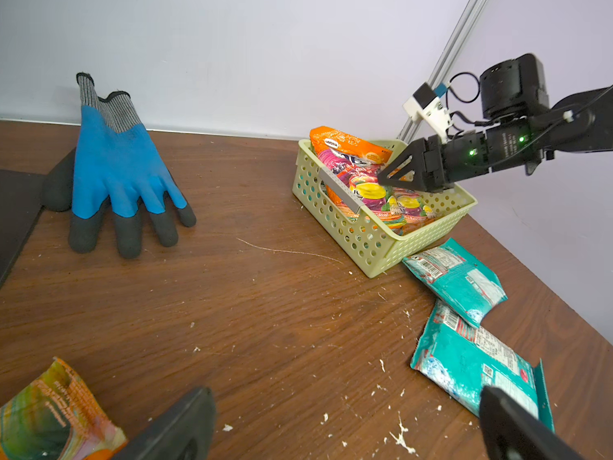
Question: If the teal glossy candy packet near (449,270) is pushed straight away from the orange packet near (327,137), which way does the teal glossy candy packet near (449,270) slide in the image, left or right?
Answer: Right.

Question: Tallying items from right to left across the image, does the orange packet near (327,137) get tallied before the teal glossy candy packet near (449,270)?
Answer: No.

